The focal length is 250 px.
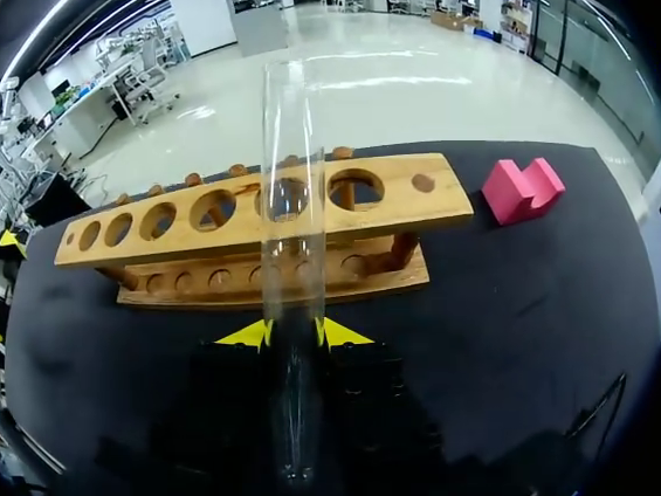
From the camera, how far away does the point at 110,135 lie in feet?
6.553

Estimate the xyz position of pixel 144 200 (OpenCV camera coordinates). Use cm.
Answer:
(-9.4, -2.3, 9.8)

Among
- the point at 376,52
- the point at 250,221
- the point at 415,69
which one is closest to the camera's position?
the point at 250,221

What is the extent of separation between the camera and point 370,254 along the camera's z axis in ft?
0.512

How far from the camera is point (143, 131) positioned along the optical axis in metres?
1.840

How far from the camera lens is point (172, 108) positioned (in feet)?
6.563

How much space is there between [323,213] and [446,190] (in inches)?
2.02

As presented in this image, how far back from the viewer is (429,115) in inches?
62.74

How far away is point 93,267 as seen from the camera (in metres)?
0.089

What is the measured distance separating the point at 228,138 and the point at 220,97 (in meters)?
0.865

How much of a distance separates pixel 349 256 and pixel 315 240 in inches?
2.99

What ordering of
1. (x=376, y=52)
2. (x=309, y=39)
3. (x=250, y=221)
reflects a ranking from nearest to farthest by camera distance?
(x=250, y=221)
(x=376, y=52)
(x=309, y=39)

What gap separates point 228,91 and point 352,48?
1.692 m

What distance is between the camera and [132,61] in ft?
5.545

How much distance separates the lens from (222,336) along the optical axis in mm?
147

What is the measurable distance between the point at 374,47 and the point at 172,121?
263.7cm

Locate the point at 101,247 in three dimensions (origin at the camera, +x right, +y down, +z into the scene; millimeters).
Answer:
(-118, 2, 87)

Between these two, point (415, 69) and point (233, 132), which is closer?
point (233, 132)

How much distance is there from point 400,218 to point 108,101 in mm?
4135

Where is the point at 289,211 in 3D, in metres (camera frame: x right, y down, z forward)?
(-0.014, -0.012, 0.082)

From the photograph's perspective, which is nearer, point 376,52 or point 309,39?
point 376,52

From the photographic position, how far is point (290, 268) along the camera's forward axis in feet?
0.277
